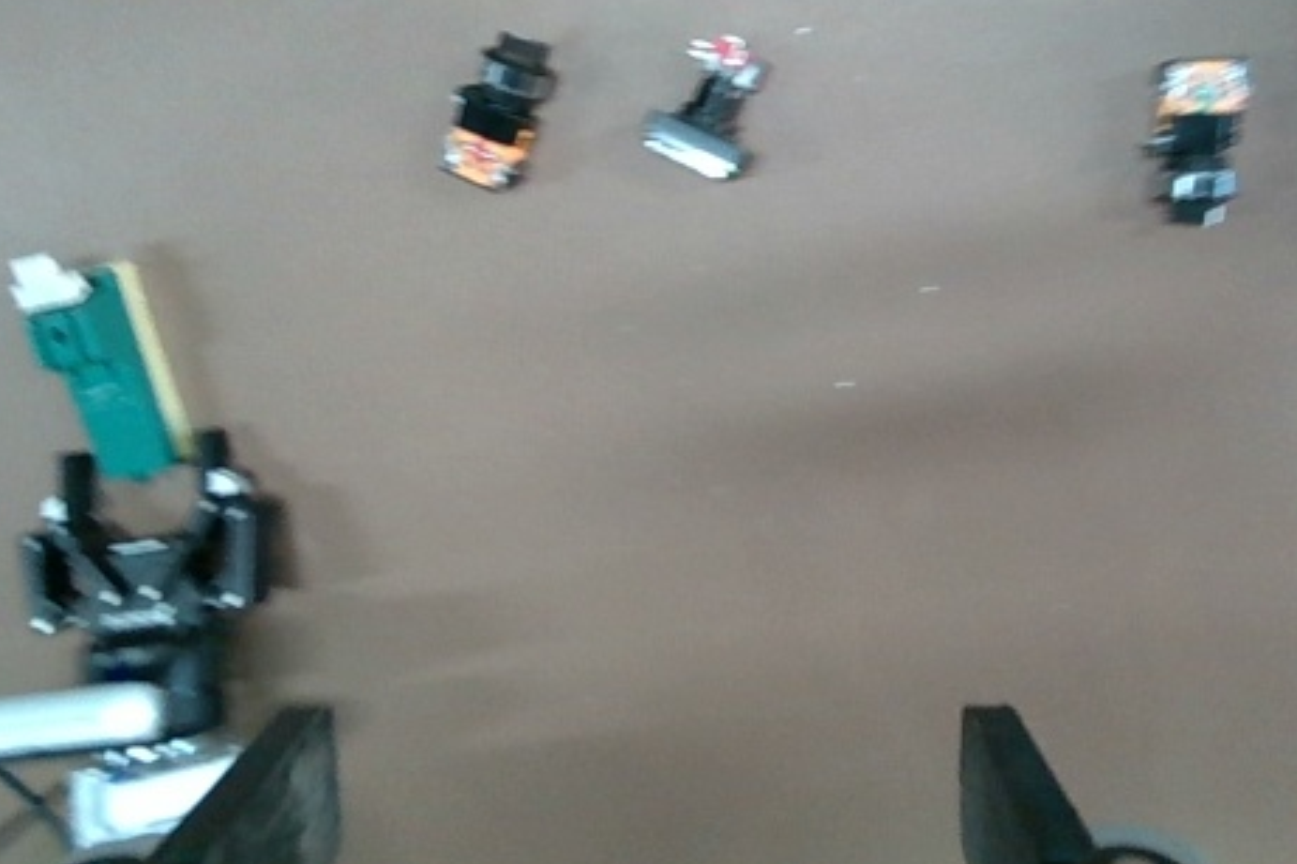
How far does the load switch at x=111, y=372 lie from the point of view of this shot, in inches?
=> 23.7 in
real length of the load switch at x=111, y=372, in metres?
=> 0.126 m
